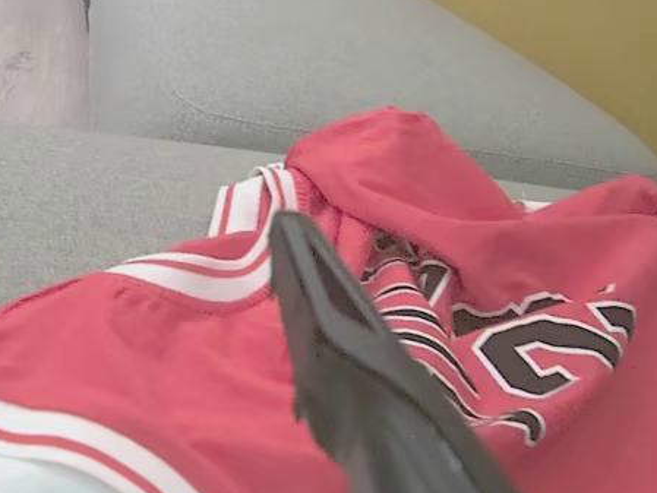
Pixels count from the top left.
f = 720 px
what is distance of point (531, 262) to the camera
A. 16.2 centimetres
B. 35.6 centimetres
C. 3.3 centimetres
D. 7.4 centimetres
B.
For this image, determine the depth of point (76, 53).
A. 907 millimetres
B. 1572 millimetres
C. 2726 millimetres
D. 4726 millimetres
B.
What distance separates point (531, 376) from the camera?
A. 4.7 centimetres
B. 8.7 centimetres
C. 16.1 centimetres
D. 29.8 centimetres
D.
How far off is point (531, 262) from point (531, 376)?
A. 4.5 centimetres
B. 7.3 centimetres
B.
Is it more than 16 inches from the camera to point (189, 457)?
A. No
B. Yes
A.
